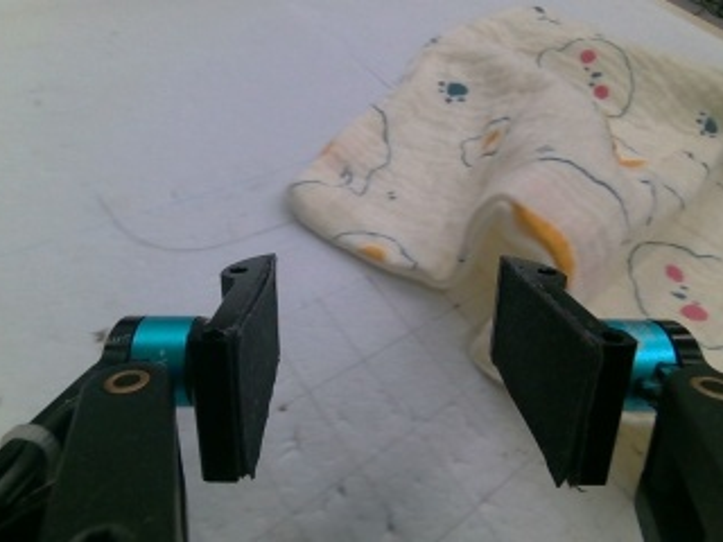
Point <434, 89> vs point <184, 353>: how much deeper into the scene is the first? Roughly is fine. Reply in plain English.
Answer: 18 cm behind.
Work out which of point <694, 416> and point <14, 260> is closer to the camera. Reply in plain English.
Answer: That would be point <694, 416>.
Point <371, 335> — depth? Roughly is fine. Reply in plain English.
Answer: 15 cm, roughly.
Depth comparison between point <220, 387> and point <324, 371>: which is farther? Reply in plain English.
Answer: point <324, 371>
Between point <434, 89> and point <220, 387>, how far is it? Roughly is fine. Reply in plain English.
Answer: I'd say 22 cm.
